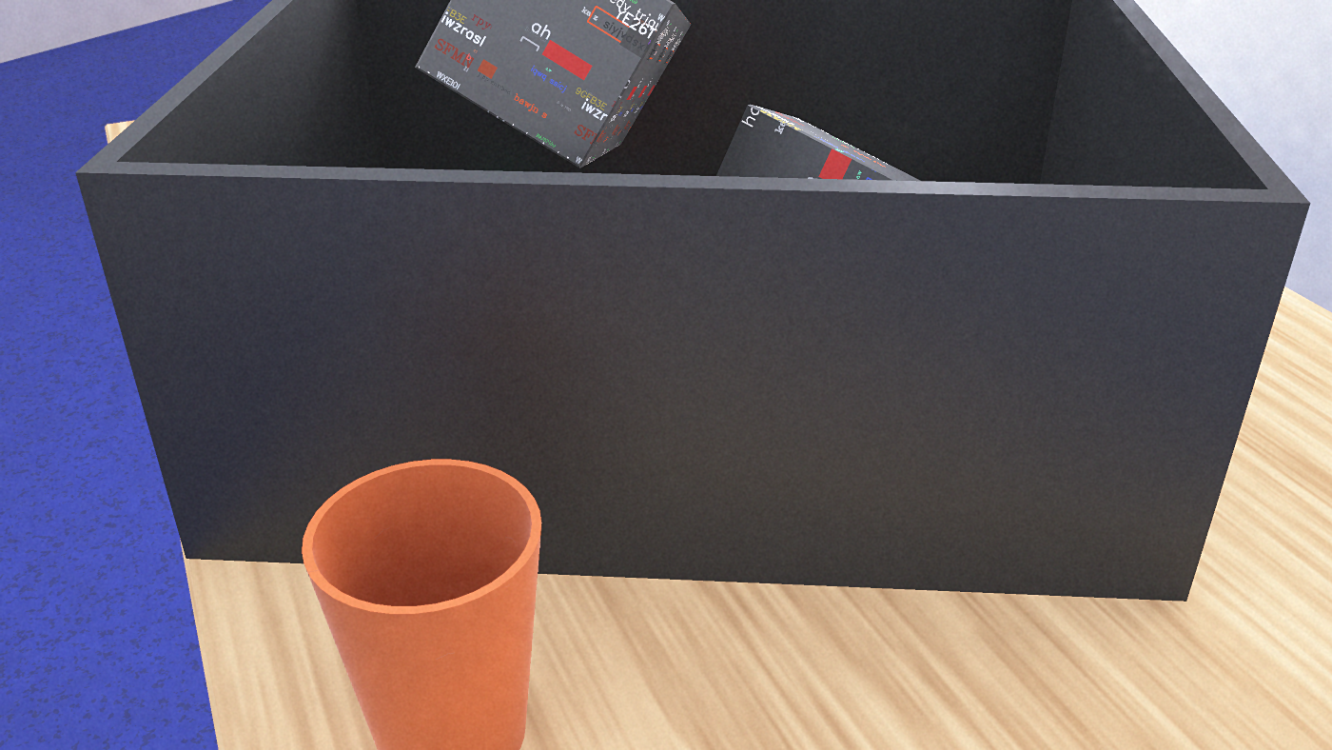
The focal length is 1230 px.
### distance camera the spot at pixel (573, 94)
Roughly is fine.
19 inches

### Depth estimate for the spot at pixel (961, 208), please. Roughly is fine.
16 inches

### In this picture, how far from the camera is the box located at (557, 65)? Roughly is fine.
19 inches

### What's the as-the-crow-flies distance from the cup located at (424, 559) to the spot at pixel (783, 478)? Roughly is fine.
5 inches

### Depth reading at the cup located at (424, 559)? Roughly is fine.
16 inches

